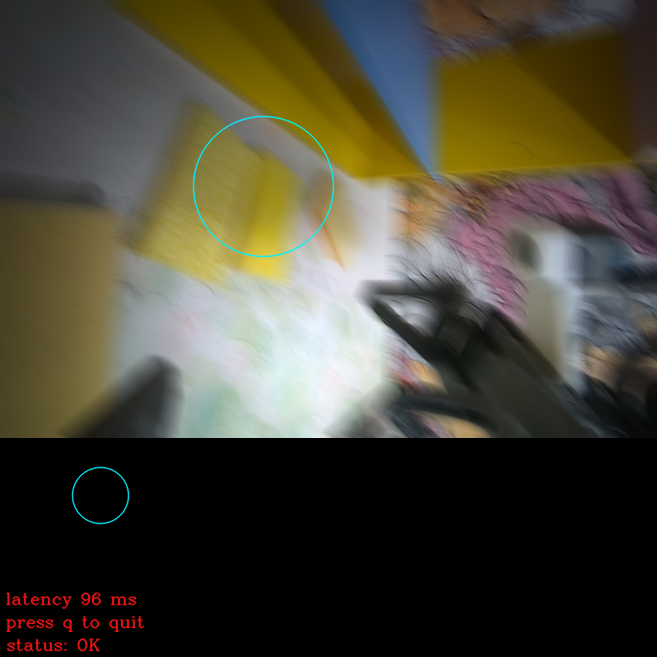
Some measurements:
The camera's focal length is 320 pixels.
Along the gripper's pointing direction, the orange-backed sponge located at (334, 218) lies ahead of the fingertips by 34cm.
